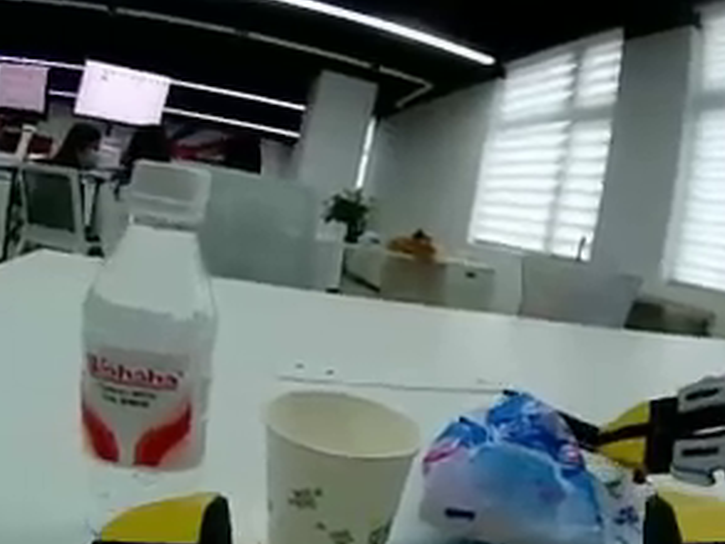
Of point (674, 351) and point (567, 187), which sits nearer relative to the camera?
point (674, 351)

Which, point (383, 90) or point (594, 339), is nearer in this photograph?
point (594, 339)

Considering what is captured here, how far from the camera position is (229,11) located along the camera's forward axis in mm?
4662

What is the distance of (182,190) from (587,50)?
14.036ft

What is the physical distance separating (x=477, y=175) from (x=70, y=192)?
3689 mm

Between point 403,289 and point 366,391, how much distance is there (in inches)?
123.90

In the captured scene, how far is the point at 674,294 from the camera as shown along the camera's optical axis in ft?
8.543

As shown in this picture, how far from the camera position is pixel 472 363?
0.721 m

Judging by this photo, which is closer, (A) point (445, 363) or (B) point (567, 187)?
(A) point (445, 363)

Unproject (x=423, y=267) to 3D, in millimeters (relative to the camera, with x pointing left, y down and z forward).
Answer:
(-420, -33, 3647)

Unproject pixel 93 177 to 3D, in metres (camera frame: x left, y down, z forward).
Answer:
(1.272, -0.422, 2.210)

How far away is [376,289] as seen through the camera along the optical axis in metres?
3.851

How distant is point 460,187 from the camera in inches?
200.93

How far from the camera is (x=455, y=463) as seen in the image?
25.1 cm

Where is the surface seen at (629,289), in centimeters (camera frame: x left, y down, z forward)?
(-113.8, 8.0, 206.0)

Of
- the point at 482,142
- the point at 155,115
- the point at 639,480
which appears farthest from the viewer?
the point at 482,142

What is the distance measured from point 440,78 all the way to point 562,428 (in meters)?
5.663

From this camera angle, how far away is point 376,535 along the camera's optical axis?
207 mm

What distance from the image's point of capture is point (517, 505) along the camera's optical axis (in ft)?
0.773

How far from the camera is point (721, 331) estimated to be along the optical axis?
2254mm

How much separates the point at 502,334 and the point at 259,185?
0.820 meters

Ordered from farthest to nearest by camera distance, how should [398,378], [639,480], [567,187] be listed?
[567,187] > [398,378] > [639,480]

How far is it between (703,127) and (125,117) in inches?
140.54
